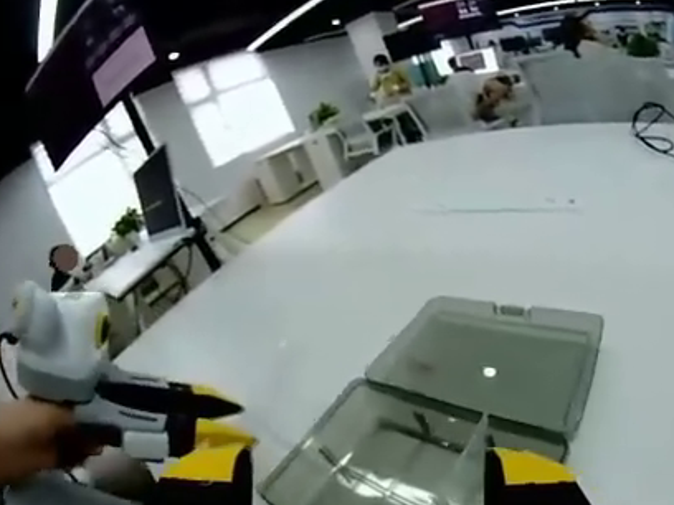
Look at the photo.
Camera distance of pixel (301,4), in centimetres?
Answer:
426.8
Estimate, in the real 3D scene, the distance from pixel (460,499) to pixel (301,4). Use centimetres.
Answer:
570.9
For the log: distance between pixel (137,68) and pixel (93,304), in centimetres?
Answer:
73.6
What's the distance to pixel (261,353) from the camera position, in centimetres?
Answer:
42.0
